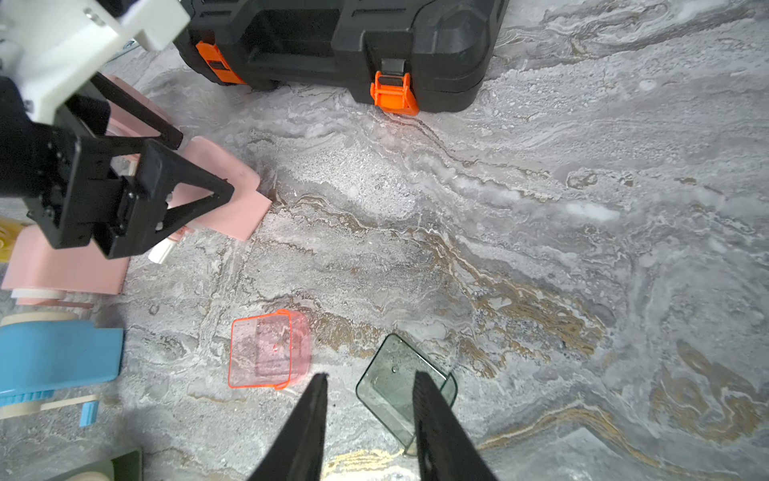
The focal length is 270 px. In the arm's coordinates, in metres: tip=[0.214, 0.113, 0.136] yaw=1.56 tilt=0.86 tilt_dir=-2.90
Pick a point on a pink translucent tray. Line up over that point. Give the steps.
Pink translucent tray: at (270, 346)
Where the gripper would land: (420, 365)
Gap right in the image ≈ -0.137 m
Gap up in the image ≈ 0.013 m
Image right, in the arm's axes = (cos(yaw), sin(yaw)) = (cos(1.56), sin(1.56)) = (0.011, 1.000)
Image up, in the arm's axes = (-sin(yaw), cos(yaw)) = (-1.000, 0.011)
Move = gap right · image right + gap up · image up = -0.137 · (0.011, 1.000) + 0.013 · (-1.000, 0.011) = (-0.015, -0.137) m
New position = tip + move = (0.214, 0.113) + (-0.015, -0.137) = (0.199, -0.024) m
Distance to move = √((-0.015)² + (-0.137)²) = 0.138 m
Already lined up (within 0.02 m)? 0.138 ≥ 0.02, so no
